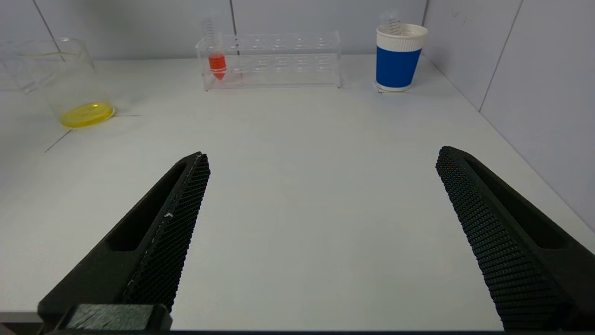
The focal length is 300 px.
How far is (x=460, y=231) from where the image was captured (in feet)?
0.894

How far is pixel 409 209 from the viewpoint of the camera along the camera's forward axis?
0.976 ft

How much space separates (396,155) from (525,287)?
303 mm

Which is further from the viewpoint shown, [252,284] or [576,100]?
[576,100]

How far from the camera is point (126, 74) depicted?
0.604 m

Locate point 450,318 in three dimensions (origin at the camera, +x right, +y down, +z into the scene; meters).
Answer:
(0.107, 0.104, 0.212)

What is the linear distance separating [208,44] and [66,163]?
11.79 inches

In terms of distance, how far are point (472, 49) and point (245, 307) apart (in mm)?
477

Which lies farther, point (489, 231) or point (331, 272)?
point (331, 272)

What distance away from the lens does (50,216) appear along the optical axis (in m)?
0.300

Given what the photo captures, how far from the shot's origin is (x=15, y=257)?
0.263m

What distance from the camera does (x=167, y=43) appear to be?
2.168ft

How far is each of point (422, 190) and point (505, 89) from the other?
199 millimetres

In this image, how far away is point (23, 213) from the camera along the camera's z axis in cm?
30.5

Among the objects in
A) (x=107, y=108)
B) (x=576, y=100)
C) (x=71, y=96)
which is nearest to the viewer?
(x=576, y=100)

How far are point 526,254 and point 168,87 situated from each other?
58.3 cm

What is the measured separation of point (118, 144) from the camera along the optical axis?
0.401m

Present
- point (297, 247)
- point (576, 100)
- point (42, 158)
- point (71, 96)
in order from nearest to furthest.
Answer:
point (297, 247) < point (576, 100) < point (42, 158) < point (71, 96)

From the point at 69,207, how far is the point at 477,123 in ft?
1.676

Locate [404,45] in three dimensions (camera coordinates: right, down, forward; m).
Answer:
(0.155, -0.186, 0.446)

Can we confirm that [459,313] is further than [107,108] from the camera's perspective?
No

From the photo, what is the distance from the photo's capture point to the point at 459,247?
0.259 m

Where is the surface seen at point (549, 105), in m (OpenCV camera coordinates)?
(0.264, -0.069, 0.316)
